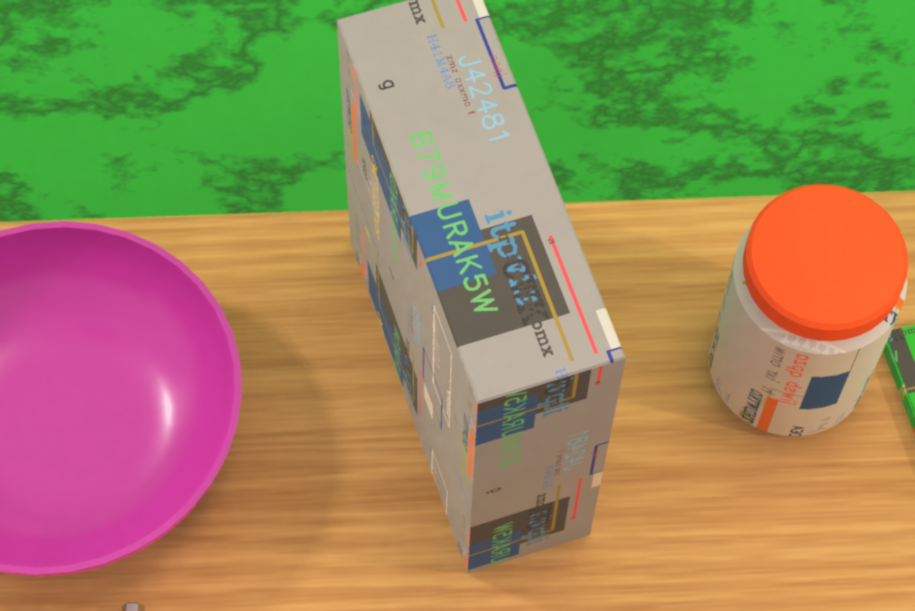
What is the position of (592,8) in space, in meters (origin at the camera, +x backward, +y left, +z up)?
(-1.344, -0.078, 0.173)

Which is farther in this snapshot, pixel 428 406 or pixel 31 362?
pixel 31 362

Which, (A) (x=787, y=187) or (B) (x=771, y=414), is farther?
(A) (x=787, y=187)

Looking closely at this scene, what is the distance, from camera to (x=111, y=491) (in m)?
1.03

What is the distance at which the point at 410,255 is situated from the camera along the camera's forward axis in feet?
2.95

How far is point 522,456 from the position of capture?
908 millimetres

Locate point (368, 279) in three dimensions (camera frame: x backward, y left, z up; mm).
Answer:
(-1060, 41, 12)

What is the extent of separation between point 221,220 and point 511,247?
0.858 feet

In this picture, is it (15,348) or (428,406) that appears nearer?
(428,406)

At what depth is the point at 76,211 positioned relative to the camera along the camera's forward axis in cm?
154.5

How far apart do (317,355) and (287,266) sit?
4.8 centimetres

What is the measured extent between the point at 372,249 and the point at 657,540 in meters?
0.18

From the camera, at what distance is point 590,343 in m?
0.85

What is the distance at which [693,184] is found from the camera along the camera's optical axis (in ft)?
5.09

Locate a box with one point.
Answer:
(476, 278)

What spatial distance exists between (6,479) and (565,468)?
263mm

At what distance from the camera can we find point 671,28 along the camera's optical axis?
1.37 metres

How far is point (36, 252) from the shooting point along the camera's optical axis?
3.447ft
